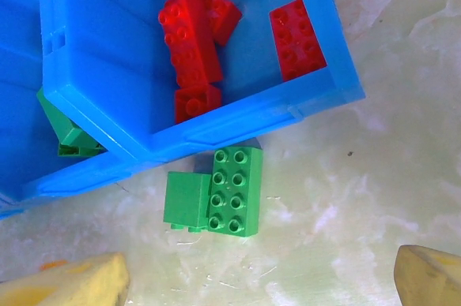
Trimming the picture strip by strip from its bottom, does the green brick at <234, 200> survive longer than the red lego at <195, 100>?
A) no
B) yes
A)
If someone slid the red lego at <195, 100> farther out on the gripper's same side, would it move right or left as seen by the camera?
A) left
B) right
A)
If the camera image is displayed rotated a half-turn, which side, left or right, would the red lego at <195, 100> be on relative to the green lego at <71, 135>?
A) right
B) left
B)
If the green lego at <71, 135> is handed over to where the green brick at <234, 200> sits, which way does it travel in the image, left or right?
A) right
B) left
A)
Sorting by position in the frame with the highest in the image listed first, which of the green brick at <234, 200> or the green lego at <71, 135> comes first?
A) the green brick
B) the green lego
B)
